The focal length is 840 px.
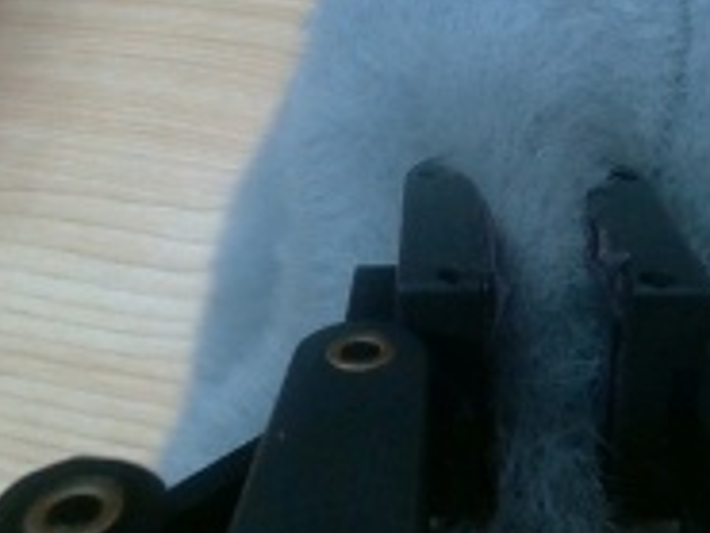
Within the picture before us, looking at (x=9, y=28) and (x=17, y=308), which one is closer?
(x=17, y=308)

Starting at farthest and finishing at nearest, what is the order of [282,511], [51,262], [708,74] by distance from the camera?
[51,262]
[708,74]
[282,511]

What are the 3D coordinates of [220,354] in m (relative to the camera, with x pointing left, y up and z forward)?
(0.030, -0.020, 0.198)

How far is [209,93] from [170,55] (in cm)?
2.5

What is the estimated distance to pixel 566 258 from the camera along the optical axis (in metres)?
0.096

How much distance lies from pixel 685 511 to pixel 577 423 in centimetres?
1.5

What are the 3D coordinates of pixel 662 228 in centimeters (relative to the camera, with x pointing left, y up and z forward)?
(-3.3, 0.4, 8.6)

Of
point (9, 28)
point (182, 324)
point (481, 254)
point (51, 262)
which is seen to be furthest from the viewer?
point (9, 28)

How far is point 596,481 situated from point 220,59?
8.06 inches

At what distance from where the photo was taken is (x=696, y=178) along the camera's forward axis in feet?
0.333

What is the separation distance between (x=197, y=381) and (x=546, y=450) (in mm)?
128

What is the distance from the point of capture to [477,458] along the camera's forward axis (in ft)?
0.279

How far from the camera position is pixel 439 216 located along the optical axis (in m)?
0.093

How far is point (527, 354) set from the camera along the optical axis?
0.094 m

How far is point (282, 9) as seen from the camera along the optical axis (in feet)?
0.863

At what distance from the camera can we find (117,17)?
28.5 centimetres

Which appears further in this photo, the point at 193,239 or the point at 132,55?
the point at 132,55

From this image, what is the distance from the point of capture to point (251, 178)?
0.229 metres

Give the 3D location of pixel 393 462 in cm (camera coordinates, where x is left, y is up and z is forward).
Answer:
(-0.3, -1.4, 6.2)

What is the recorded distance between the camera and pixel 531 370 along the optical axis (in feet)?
0.305

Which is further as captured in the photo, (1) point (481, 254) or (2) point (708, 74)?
(2) point (708, 74)

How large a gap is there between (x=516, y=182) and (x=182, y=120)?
17.0 centimetres
